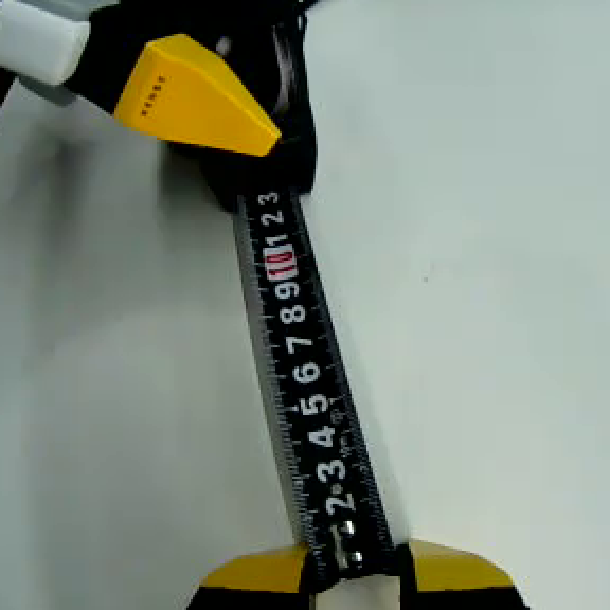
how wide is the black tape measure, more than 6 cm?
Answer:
no
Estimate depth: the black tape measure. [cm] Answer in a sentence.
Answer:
The picture puts the black tape measure at a depth of 12.6 cm.
